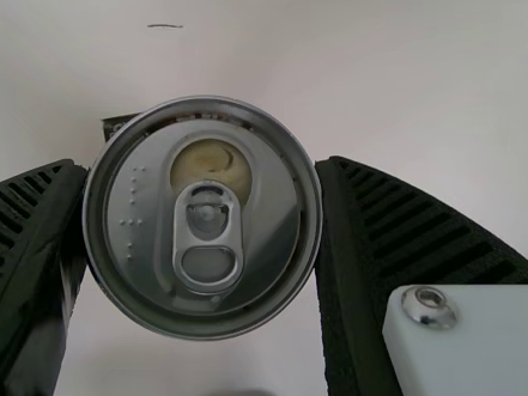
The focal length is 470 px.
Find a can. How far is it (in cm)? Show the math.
Pixel: (202, 208)
Edge pixels: (202, 96), (202, 339)
Size in the image = 339 - 96 = 243 px
Physical size: about 5.5 cm
Depth = focal length * physical size / size in the image = 470 * 5.5 / 243 = 10.6 cm
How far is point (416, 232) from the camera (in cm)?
9.1
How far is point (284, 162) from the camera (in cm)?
11.2
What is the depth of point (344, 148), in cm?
33.8
